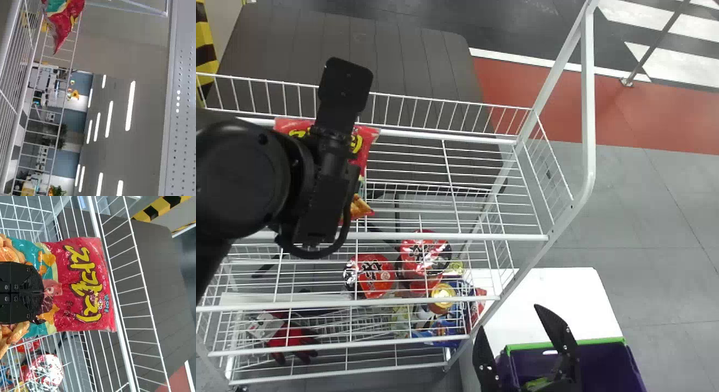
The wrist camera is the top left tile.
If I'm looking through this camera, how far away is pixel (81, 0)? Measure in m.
0.480 meters
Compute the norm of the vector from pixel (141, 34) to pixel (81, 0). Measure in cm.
140.5 centimeters
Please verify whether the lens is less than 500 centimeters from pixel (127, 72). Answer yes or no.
Yes
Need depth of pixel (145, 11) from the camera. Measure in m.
1.676 meters
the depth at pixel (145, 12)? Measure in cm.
167.3 centimeters
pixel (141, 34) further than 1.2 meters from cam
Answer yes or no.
Yes
